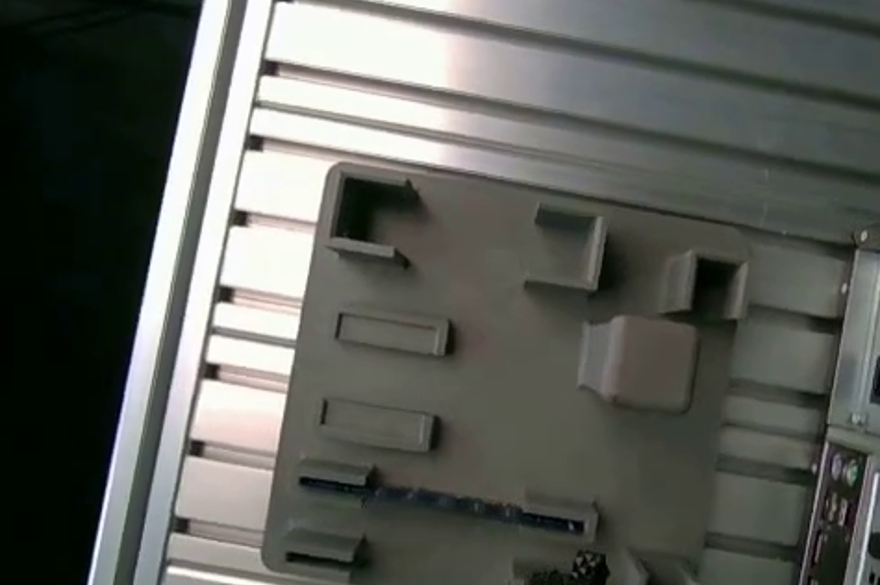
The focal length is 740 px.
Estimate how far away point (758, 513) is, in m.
0.38
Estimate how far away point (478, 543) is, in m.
0.37
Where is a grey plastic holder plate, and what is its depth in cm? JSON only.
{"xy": [465, 443], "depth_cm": 36.8}
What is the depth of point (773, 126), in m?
0.38
